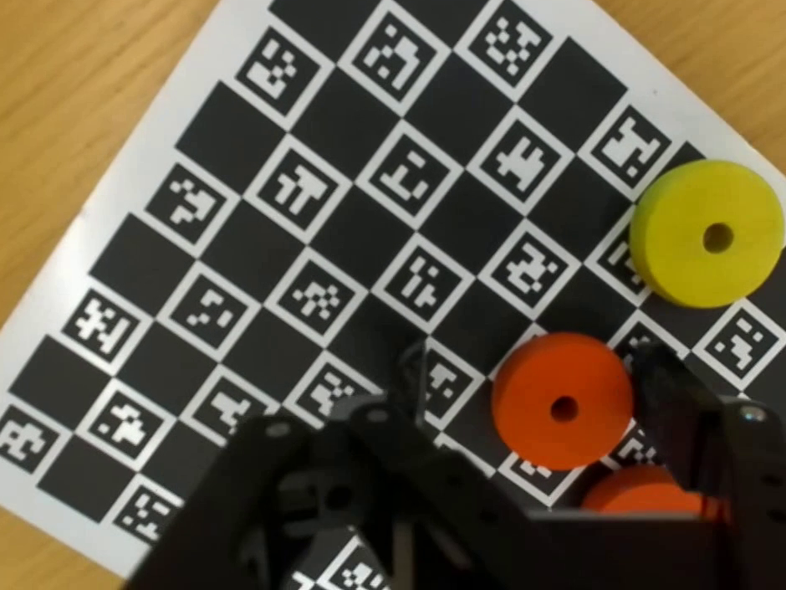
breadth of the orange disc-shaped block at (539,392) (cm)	3.6
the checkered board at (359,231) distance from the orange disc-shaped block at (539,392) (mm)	62
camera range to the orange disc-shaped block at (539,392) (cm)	15.8
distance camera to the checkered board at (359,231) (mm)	157
